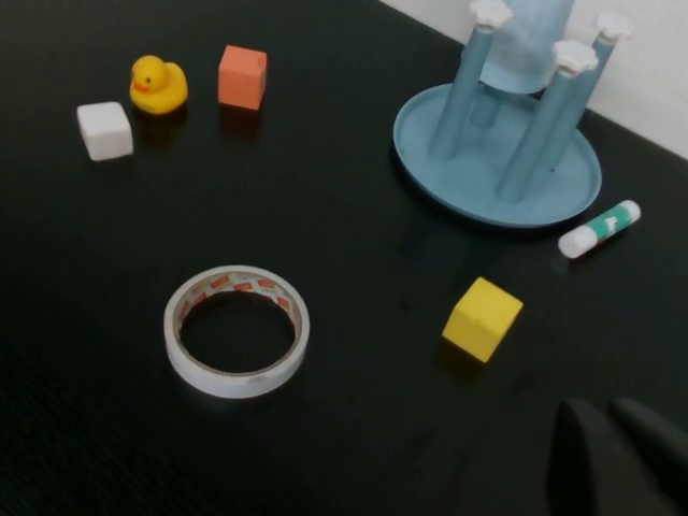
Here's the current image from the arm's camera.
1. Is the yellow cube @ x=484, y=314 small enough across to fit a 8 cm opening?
Yes
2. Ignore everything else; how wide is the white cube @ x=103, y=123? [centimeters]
3.3 cm
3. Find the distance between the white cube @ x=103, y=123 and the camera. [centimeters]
47.2 cm
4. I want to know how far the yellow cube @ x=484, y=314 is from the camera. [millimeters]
411 mm
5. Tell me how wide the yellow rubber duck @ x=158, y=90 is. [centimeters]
4.3 cm
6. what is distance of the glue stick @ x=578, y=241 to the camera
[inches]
19.4 in
